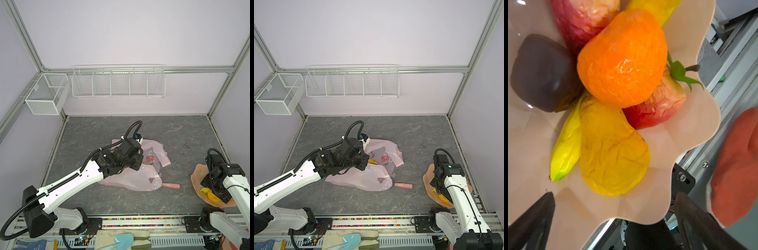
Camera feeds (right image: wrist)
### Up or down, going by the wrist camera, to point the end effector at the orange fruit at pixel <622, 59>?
up

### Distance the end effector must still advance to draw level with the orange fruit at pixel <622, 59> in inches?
approx. 0.8 inches

